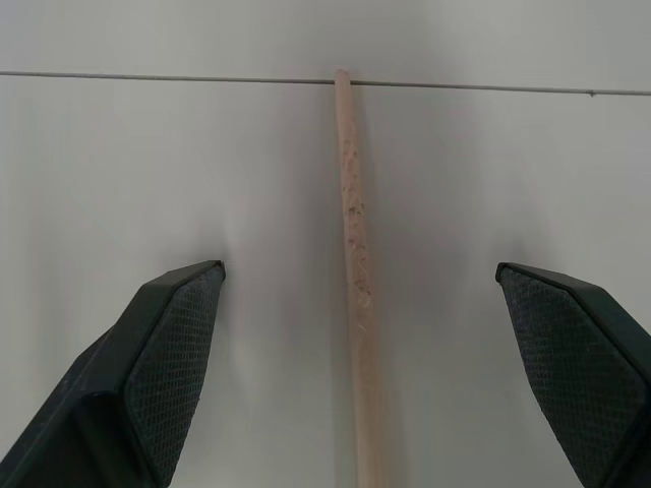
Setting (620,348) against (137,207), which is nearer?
(620,348)

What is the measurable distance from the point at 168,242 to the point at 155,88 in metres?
0.05

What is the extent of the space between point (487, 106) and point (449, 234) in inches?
1.94

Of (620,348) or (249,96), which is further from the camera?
(249,96)

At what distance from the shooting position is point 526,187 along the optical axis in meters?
0.12

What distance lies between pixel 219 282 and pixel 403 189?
0.185 ft

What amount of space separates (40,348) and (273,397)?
0.187 ft

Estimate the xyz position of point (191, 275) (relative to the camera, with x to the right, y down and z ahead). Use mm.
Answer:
(-28, 6, 84)

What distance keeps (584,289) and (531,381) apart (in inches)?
0.97

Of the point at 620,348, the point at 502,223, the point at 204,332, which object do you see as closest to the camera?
the point at 620,348

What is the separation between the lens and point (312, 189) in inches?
4.44

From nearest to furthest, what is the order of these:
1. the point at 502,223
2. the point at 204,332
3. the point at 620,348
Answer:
the point at 620,348
the point at 204,332
the point at 502,223

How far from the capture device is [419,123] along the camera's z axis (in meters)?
0.12

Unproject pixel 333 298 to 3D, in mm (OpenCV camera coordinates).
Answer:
(2, 13, 103)

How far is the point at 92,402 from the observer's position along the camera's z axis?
0.180 ft

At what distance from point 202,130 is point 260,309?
5.5 cm

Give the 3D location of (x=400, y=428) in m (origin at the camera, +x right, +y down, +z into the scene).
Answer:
(0.017, 0.042, 0.094)

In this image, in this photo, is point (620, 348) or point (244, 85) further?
point (244, 85)

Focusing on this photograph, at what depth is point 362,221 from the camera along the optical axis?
4.15 inches

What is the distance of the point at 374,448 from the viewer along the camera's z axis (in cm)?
8.9

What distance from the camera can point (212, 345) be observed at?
9.8cm

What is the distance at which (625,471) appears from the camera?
0.06 m

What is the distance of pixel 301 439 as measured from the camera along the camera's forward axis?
0.09 metres
